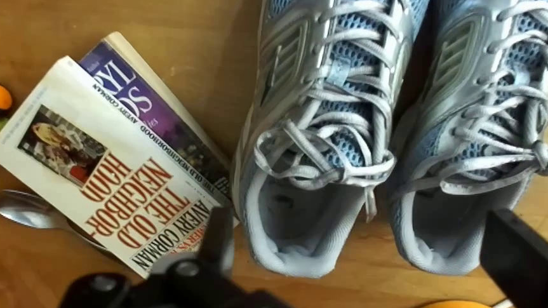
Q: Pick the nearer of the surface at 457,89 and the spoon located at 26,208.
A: The closer one is the surface at 457,89.
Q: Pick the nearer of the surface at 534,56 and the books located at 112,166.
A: The closer one is the surface at 534,56.
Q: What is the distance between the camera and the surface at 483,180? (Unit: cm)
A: 26.4 cm.
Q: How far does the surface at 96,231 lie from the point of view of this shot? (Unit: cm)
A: It's 38.5 cm away.
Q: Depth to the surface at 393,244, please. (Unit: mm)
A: About 415 mm from the camera.
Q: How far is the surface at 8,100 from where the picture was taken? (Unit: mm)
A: Roughly 383 mm from the viewpoint.
